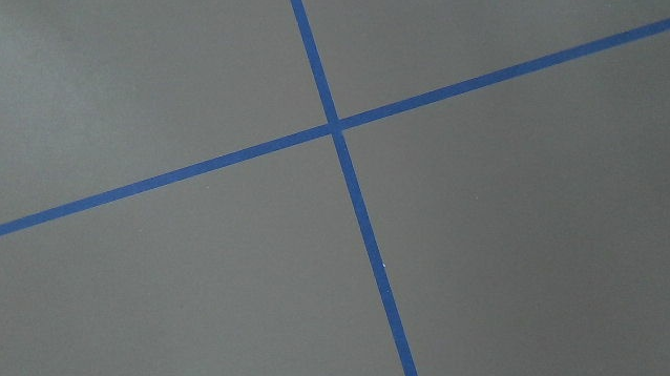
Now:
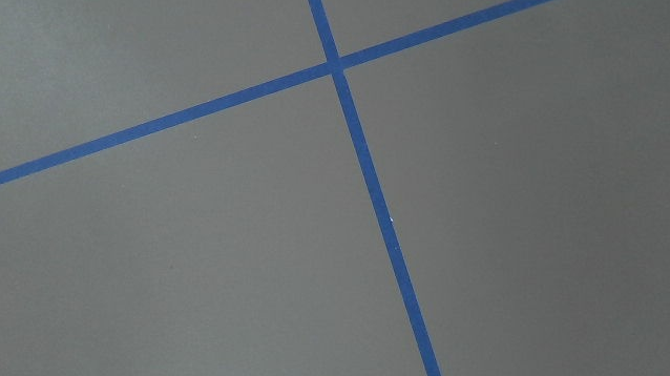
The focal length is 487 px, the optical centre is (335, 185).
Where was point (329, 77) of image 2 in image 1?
[329, 136]
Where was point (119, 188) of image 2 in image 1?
[136, 233]
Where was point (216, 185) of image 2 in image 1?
[226, 231]
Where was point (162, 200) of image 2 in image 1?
[175, 244]
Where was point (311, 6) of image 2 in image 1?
[314, 75]
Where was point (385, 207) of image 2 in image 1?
[379, 254]
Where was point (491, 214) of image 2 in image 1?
[474, 262]
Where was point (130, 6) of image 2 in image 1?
[154, 71]
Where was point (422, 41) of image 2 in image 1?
[412, 107]
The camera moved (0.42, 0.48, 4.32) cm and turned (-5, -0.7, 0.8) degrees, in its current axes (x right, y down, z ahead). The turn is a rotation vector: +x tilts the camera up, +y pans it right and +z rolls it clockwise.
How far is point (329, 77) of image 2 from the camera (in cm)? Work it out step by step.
Match in image 1: (329, 136)
Lens distortion: small
Without the rotation = (329, 136) rotated by (5, 0.7, -0.8) degrees = (334, 93)
Disparity in y = 93 - 77 = 16 px
Pixels from centre = 93 - 185 = -92 px
Depth = (focal length * move down - pixels from centre * move ahead) / disparity = (487 * 0.48 - (-92) * 4.32) / 16 = (233.76 - (-397.44)) / 16 = 631.2 / 16 = 39.5 cm
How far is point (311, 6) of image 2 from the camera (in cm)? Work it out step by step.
Match in image 1: (314, 75)
Lens distortion: small
Without the rotation = (314, 75) rotated by (5, 0.7, -0.8) degrees = (318, 30)
Disparity in y = 30 - 6 = 24 px
Pixels from centre = 30 - 185 = -155 px
Depth = (focal length * move down - pixels from centre * move ahead) / disparity = (487 * 0.48 - (-155) * 4.32) / 24 = (233.76 - (-669.6)) / 24 = 903.36 / 24 = 37.6 cm
